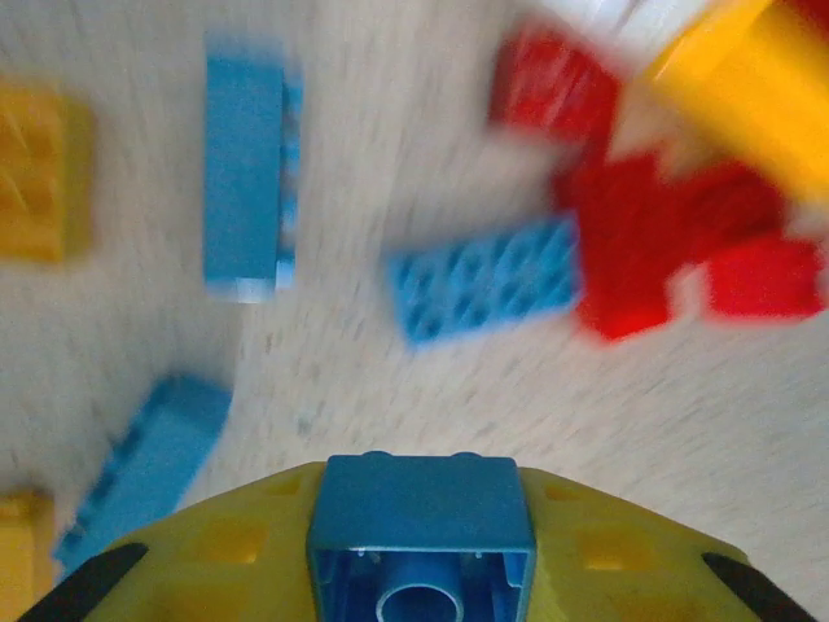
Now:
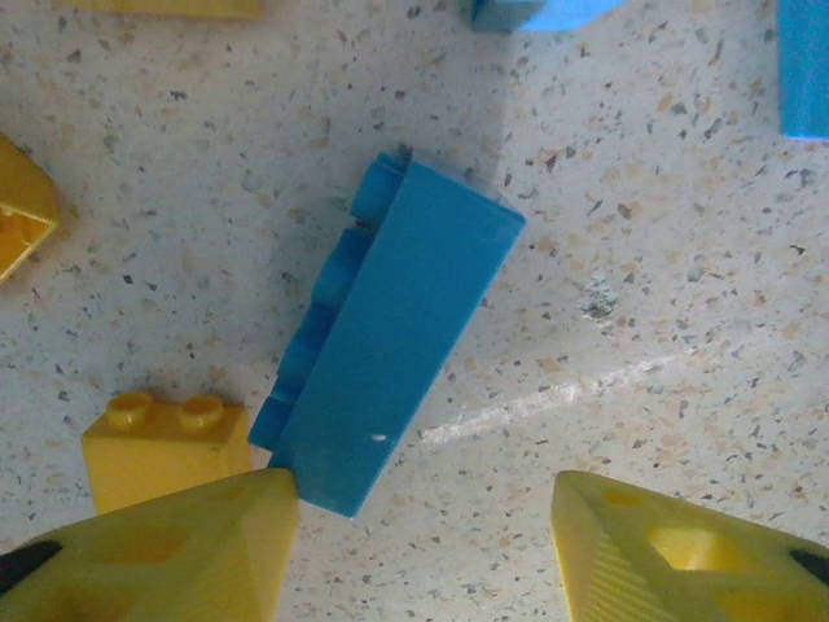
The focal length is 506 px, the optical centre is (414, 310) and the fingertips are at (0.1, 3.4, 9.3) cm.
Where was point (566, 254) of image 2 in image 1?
[281, 396]
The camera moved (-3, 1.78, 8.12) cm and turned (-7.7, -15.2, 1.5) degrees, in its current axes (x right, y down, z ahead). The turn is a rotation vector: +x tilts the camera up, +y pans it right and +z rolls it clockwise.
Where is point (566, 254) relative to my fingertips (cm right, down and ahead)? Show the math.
Same point in image 1: (281, 396)
Lens distortion: small
Without the rotation = (281, 396) rotated by (7.7, 15.2, -1.5) degrees = (420, 327)
Shift in x = 420 - 566 = -146 px
Pixels from centre = 420 - 414 = 6 px
Depth = (focal length * move right - pixels from centre * move ahead) / shift = (506 * (-3) - 6 * 8.12) / (-146) = (-1518 - 48.72) / (-146) = -1566.72 / (-146) = 10.7 cm
Right of the camera = (x - centre x) * depth / focal length = (566 - 414) * 10.7 / 506 = 3.2 cm
Down from the camera = (y - centre y) * depth / focal length = (254 - 310) * 10.7 / 506 = -1.2 cm
Offset = (right, down, depth) - fingertips = (3.2, -1.2, 10.7) - (0.1, 3.4, 9.3) = (3.1, -4.6, 1.4) cm
Between the fingers? no
